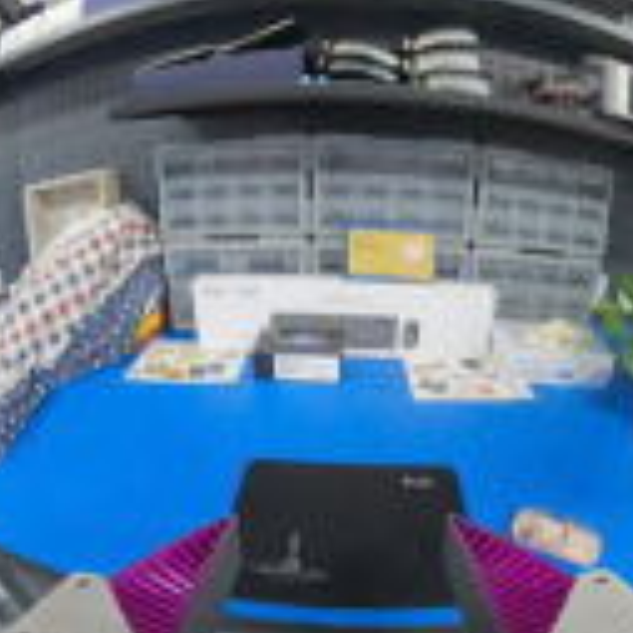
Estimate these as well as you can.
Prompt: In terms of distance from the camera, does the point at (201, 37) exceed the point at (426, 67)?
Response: yes

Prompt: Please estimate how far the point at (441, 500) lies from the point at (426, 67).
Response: Around 64.3 centimeters.

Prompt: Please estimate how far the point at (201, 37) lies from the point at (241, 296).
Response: About 59.7 centimeters.

